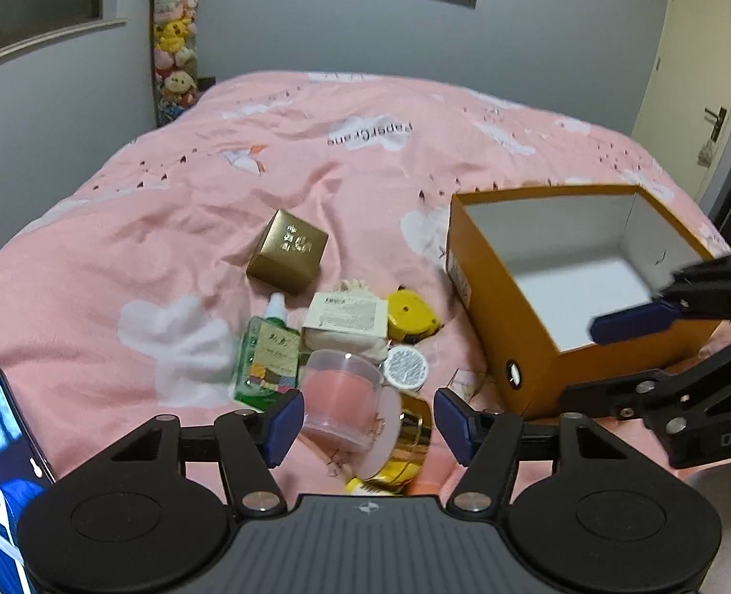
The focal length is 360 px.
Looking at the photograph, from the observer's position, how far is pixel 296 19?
1.55m

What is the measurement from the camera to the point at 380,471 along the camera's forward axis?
0.22m

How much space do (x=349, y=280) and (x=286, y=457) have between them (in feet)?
0.69

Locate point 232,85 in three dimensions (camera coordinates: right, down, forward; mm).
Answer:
(-439, -704, 984)

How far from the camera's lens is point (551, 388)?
24.5 centimetres

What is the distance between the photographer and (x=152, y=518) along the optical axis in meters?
0.05

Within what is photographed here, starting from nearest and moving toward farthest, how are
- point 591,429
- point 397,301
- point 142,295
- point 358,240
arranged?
1. point 591,429
2. point 142,295
3. point 397,301
4. point 358,240

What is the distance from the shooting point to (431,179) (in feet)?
1.74

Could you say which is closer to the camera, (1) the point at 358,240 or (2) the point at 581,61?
(1) the point at 358,240

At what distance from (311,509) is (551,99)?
8.383 ft

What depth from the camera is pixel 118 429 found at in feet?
0.46

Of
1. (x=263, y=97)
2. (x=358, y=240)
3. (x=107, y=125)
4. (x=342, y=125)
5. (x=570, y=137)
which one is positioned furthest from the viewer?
(x=107, y=125)

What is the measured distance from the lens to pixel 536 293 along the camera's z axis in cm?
40.4

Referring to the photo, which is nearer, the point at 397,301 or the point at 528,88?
the point at 397,301

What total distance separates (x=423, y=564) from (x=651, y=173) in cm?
133.2

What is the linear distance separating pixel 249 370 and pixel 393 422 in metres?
0.11

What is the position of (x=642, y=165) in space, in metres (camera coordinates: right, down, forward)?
(0.940, -0.460, 0.893)

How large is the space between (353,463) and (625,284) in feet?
1.41

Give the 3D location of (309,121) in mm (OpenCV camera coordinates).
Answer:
(-115, -357, 667)

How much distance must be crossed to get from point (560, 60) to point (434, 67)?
0.84 meters

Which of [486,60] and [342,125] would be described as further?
[486,60]

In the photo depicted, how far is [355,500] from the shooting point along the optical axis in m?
0.06

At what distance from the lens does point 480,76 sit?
1.81 meters
